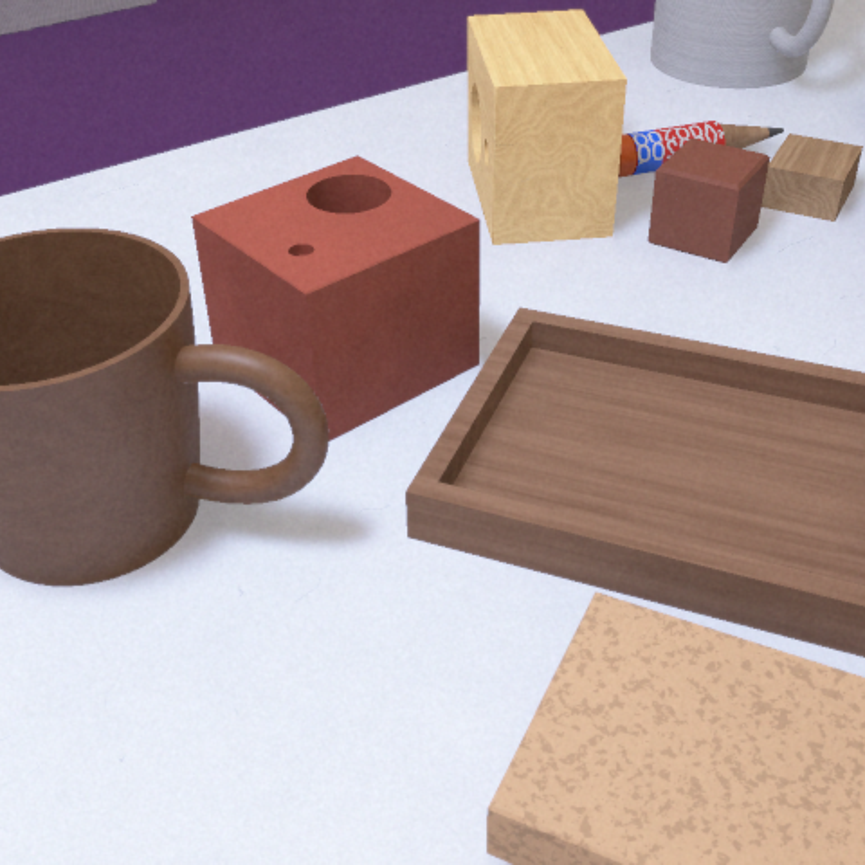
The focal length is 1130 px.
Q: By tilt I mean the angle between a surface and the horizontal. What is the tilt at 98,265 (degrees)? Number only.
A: 86
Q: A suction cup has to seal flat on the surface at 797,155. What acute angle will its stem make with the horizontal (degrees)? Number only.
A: 90
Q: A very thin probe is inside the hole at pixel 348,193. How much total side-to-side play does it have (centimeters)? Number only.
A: 2.9
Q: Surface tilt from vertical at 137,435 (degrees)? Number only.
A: 6
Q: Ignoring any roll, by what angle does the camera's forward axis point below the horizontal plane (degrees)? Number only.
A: 38
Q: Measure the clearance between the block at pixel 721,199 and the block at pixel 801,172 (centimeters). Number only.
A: 2.1
